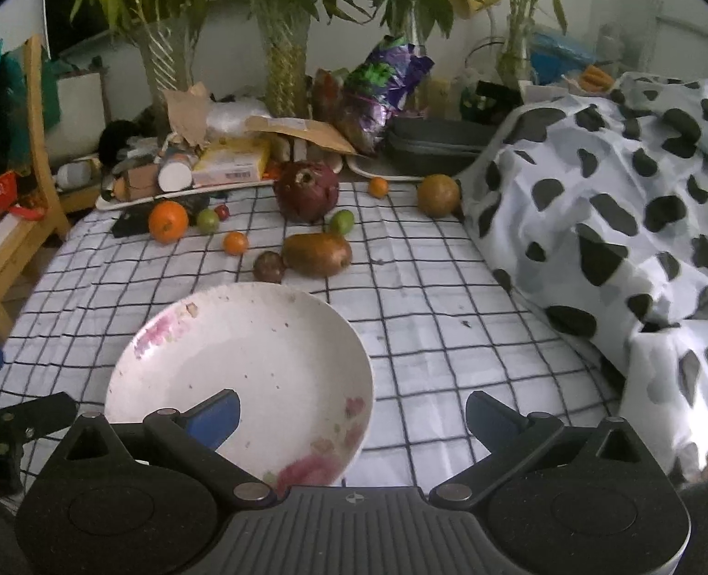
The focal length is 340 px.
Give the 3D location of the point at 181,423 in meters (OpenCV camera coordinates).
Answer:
(-0.050, 0.039, 0.086)

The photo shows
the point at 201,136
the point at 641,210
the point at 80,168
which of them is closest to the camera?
the point at 641,210

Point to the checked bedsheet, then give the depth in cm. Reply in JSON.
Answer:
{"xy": [451, 321], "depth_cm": 30.1}

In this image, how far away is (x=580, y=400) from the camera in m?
0.237

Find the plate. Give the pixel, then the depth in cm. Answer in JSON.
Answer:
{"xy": [184, 372], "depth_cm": 25.0}

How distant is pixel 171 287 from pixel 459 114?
1.885 feet

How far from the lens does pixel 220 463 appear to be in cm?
6.3

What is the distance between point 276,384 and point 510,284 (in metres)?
0.254

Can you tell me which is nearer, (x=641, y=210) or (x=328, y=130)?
(x=641, y=210)

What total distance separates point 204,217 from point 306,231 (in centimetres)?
12.8

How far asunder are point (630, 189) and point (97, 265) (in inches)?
27.72

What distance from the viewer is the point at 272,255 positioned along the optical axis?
0.337 meters

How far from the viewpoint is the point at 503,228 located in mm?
357

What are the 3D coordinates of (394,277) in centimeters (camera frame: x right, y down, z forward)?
(4.0, -1.0, 34.6)

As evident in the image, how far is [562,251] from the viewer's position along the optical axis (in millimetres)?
303

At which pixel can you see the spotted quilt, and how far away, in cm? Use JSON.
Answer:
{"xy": [612, 197], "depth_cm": 33.5}

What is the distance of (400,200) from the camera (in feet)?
1.525

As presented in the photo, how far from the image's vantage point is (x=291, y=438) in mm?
215

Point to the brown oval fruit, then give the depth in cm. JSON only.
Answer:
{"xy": [318, 254], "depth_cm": 32.3}

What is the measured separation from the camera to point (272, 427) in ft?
0.726

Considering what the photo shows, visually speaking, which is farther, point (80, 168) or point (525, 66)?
point (80, 168)
